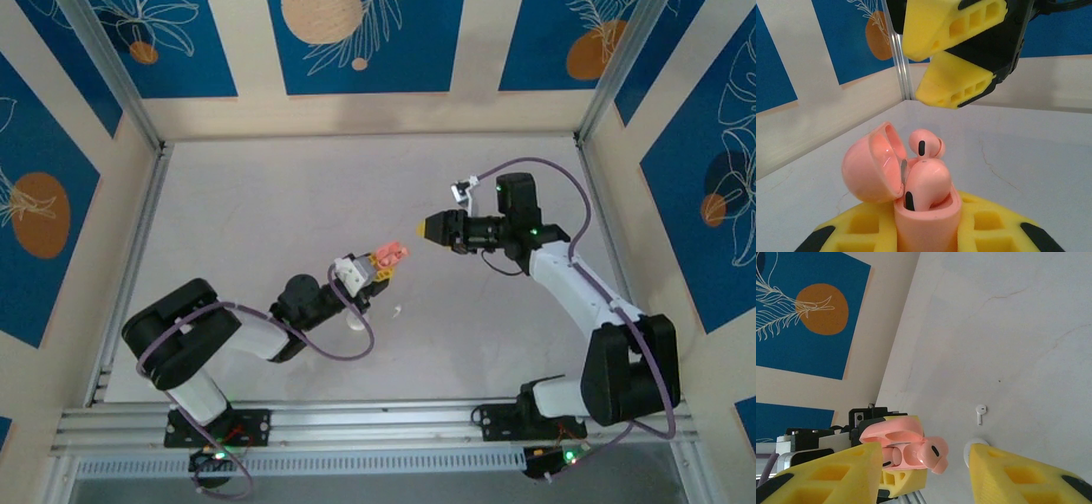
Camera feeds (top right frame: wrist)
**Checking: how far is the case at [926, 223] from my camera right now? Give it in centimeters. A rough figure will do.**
roughly 6 centimeters

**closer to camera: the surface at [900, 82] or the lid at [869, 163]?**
the lid at [869, 163]

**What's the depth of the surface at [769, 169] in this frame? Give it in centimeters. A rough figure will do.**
roughly 49 centimeters

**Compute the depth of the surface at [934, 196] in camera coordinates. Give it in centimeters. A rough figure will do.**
roughly 6 centimeters

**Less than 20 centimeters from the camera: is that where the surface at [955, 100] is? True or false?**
true

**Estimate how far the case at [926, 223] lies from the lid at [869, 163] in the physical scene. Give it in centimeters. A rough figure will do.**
roughly 2 centimeters

